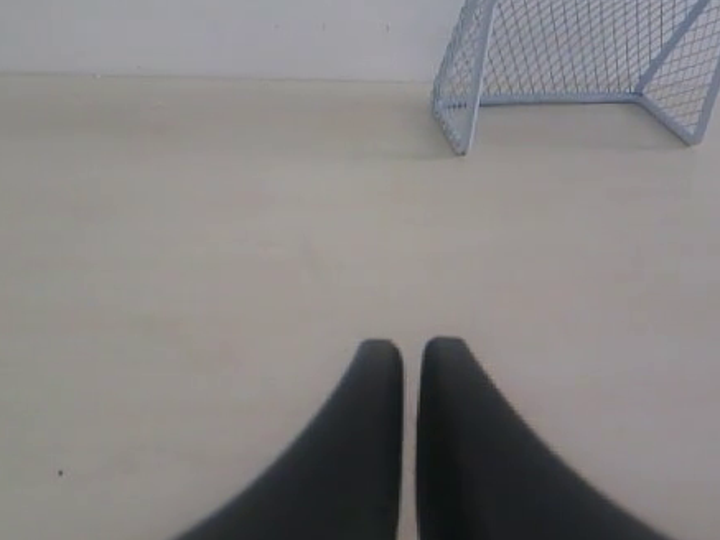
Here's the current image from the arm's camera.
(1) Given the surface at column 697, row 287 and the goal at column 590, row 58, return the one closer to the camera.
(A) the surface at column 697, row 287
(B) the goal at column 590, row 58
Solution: A
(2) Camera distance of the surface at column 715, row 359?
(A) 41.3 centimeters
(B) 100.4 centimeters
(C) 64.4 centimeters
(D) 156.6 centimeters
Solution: A
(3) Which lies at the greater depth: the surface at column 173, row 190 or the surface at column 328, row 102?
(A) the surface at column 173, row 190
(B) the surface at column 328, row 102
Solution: B
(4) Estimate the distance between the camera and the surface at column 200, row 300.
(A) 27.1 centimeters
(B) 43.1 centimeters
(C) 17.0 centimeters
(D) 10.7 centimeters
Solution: B
